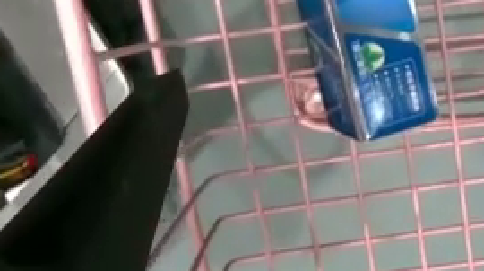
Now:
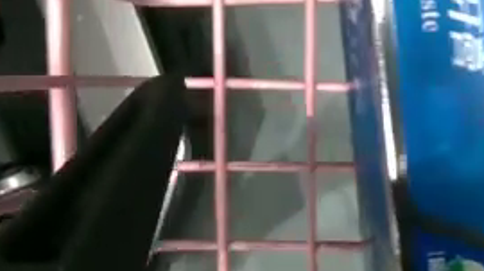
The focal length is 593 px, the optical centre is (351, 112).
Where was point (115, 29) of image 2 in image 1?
out of view
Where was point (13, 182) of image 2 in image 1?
out of view
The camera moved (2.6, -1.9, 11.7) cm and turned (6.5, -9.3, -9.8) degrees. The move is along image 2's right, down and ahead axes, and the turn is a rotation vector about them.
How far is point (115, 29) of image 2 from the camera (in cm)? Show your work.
Match in image 1: out of view, so can't triangulate
Depth by eye ~ 58.2 cm
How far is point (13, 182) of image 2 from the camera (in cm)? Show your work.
Match in image 1: out of view, so can't triangulate
Depth by eye ~ 67.2 cm
